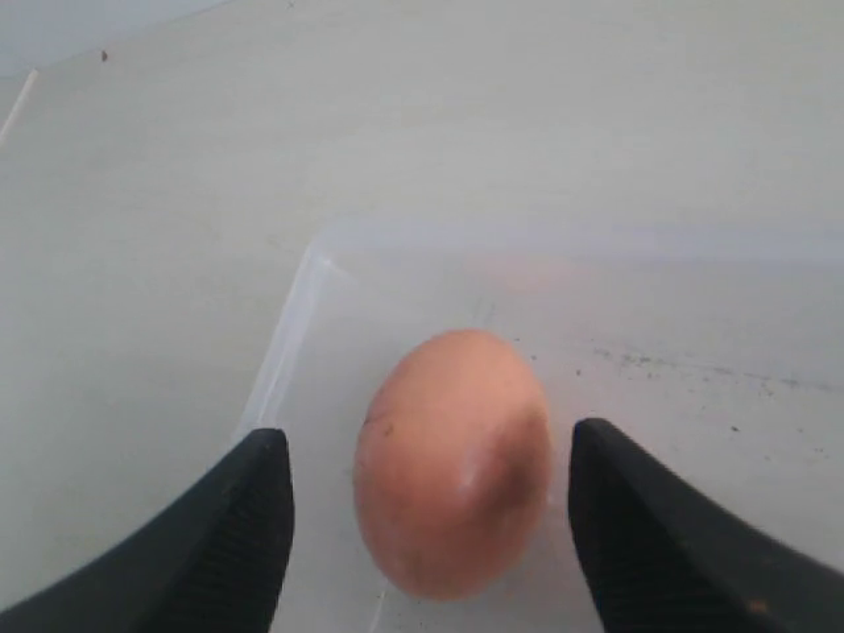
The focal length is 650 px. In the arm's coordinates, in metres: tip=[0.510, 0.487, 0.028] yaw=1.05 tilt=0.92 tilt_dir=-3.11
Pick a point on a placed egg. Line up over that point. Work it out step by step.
Placed egg: at (455, 454)
Going straight down, the gripper lands at: (435, 475)
Error right in the image ≈ 0.004 m
Error up in the image ≈ 0.003 m
Image right, in the arm's axes = (cos(yaw), sin(yaw)) = (cos(1.05), sin(1.05)) = (0.498, 0.867)
Image up, in the arm's axes = (-sin(yaw), cos(yaw)) = (-0.867, 0.498)
Move = error right × image right + error up × image up = 0.004 × (0.498, 0.867) + 0.003 × (-0.867, 0.498) = (-0.001, 0.005) m
Target = tip + move = (0.510, 0.487) + (-0.001, 0.005) = (0.509, 0.492) m
Length of the move = √((-0.001)² + 0.005²) = 0.005 m
Already lined up (within 0.02 m)? 0.005 < 0.02, so yes
